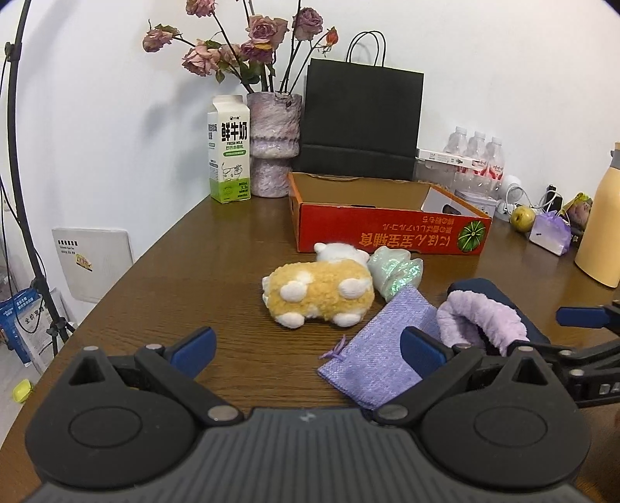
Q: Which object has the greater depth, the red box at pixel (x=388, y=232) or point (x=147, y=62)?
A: Point (x=147, y=62) is farther.
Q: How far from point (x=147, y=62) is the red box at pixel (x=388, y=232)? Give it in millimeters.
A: About 782mm, straight-line.
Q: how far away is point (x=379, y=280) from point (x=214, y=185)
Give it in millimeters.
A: Somewhere around 448mm.
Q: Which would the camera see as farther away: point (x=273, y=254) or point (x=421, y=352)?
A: Point (x=273, y=254) is the more distant one.
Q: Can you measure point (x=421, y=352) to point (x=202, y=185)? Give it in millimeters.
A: 759mm
